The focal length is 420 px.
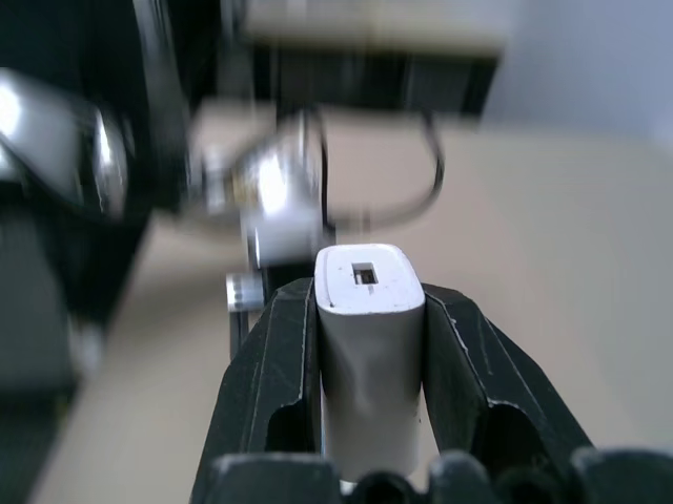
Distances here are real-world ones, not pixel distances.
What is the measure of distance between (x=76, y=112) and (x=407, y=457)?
0.284 meters

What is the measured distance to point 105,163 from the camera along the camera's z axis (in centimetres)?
26.7

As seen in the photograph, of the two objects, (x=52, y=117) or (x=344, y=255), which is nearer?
(x=344, y=255)

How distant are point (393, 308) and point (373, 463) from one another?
3.9 centimetres

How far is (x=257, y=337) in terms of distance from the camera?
0.232 ft

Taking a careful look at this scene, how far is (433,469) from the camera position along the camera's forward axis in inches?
2.07

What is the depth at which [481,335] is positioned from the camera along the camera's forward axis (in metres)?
0.070

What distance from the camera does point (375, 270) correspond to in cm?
9.1

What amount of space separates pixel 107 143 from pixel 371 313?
257 millimetres

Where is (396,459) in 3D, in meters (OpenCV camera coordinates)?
(0.015, 0.047, 0.094)

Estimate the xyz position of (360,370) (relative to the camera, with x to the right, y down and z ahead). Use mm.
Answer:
(6, 24, 82)

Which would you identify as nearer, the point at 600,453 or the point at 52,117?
the point at 600,453

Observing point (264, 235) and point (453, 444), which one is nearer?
point (453, 444)

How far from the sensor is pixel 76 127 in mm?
263

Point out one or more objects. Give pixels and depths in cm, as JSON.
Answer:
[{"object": "small white boxy charger", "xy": [369, 347], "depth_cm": 8.0}]

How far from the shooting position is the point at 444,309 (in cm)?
7.8

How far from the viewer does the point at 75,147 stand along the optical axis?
261 millimetres
